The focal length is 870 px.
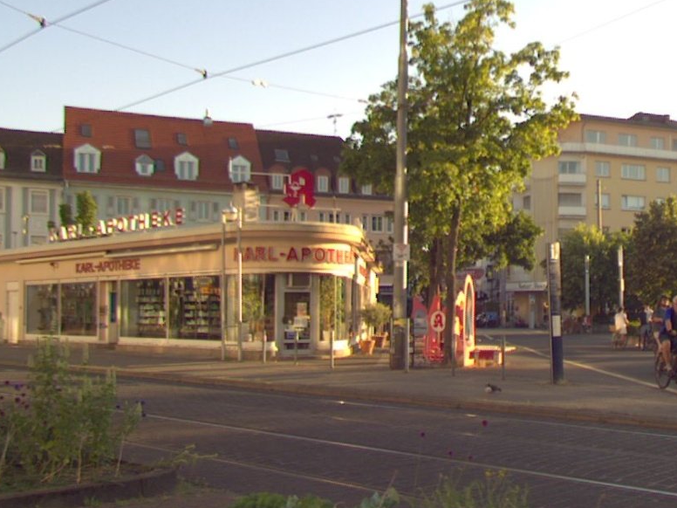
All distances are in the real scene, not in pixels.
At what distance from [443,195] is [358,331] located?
14.3m

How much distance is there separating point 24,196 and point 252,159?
1809 centimetres

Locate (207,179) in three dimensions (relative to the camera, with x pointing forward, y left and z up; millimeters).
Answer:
(73225, 10385, 5802)

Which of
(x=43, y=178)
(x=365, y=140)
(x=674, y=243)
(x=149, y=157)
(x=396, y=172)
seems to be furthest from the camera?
(x=149, y=157)

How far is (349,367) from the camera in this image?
2360 cm

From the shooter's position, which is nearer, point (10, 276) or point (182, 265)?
point (182, 265)

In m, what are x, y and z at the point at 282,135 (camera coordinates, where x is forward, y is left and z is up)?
(81.02, 4.87, 10.40)

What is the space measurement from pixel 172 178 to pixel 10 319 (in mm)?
33083

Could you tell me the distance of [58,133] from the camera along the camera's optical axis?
73.9 metres

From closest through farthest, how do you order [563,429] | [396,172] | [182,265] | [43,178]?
1. [563,429]
2. [396,172]
3. [182,265]
4. [43,178]

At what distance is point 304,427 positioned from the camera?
1151 cm

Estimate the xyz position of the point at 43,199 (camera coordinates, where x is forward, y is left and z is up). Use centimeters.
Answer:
(6930, 2170, 387)

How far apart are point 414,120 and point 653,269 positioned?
56.8 ft

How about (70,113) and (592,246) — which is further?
(70,113)

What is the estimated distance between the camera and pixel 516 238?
1730 inches

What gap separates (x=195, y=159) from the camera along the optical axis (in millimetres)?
75093

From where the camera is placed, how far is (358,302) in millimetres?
35242

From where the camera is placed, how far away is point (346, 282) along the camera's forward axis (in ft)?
95.6

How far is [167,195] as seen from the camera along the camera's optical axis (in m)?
71.6

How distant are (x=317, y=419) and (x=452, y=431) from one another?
96.0 inches

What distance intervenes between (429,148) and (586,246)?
123ft

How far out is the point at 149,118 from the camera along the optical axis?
255ft

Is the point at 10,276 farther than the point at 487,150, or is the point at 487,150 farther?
the point at 10,276
